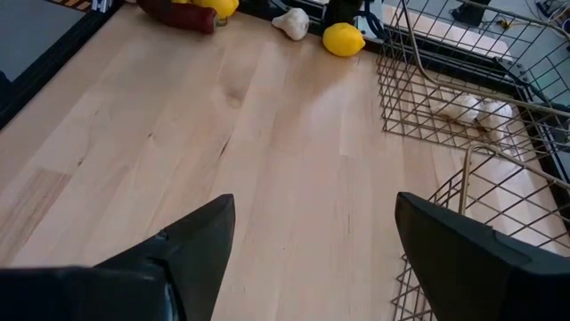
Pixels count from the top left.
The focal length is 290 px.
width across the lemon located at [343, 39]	61 mm.
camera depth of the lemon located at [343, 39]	475 mm.
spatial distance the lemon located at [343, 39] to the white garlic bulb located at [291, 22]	91 mm.
